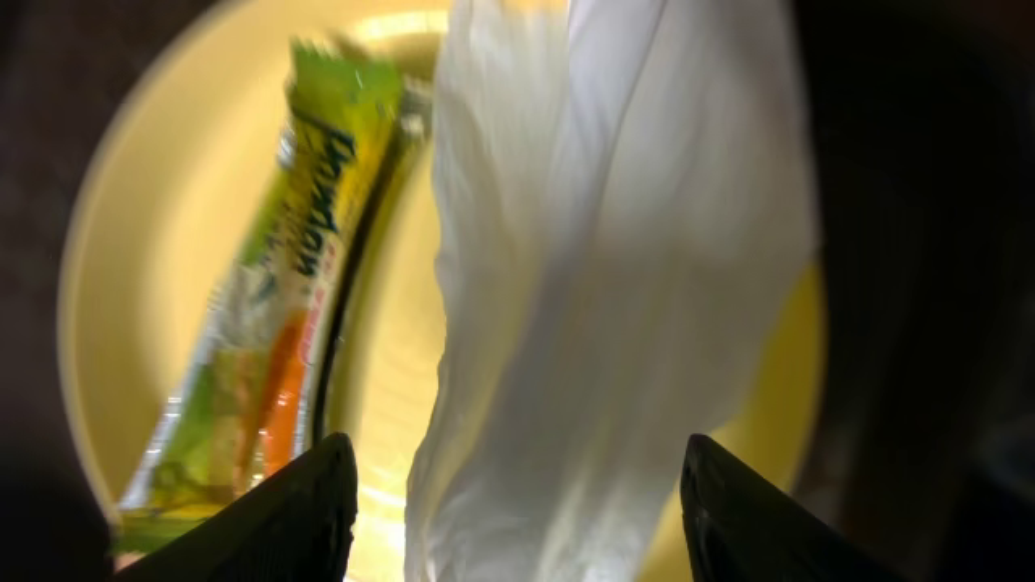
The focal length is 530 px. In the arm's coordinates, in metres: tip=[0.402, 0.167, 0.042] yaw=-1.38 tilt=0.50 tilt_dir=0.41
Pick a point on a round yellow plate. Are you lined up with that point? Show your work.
Round yellow plate: at (181, 170)
Where the gripper would land: (533, 429)
Gap right in the image ~ -0.096 m
Gap up in the image ~ 0.069 m
Image right, in the arm's axes = (cos(yaw), sin(yaw)) = (cos(-1.38), sin(-1.38)) = (0.190, -0.982)
Image up, in the arm's axes = (-sin(yaw), cos(yaw)) = (0.982, 0.190)
Move = gap right * image right + gap up * image up = -0.096 * (0.190, -0.982) + 0.069 * (0.982, 0.190) = (0.050, 0.107) m
New position = tip + move = (0.402, 0.167) + (0.050, 0.107) = (0.452, 0.274) m
Length of the move = sqrt(0.050**2 + 0.107**2) = 0.118 m
Lined up (within 0.02 m)? 0.118 >= 0.02, so no
